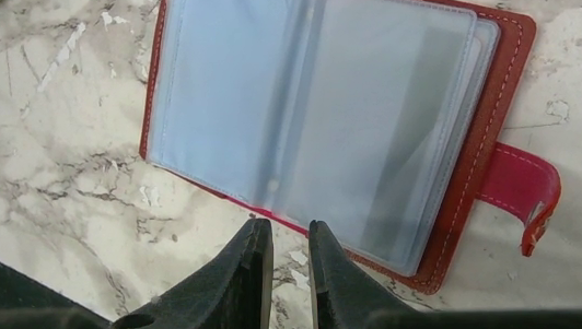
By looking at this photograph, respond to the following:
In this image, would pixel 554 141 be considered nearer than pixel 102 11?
Yes

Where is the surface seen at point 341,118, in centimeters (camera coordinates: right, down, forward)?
(1.9, -1.7, 17.9)

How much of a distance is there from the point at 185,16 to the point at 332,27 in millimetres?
69

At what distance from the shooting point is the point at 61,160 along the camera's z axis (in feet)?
0.936

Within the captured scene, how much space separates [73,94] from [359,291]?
236mm

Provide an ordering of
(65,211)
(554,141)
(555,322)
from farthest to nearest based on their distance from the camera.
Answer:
(65,211)
(554,141)
(555,322)

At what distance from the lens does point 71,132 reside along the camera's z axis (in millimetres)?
276

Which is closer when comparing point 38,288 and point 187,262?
point 187,262

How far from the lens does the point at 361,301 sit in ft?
0.270

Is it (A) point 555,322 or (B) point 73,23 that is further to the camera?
(B) point 73,23

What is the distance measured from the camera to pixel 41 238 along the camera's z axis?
311 mm

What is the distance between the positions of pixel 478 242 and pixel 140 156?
6.74 inches

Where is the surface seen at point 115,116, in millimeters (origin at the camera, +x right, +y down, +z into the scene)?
(-94, -26, 256)

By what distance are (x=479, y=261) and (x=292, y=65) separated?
102 mm

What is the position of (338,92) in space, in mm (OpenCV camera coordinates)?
(18, -27, 178)

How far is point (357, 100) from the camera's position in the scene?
174 mm

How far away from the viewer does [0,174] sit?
0.322 m

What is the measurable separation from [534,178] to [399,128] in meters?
0.048

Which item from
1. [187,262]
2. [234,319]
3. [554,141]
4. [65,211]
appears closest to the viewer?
[234,319]

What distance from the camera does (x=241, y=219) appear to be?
224 mm

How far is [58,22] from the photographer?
267mm

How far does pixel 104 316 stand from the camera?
29.0cm

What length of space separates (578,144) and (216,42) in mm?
141
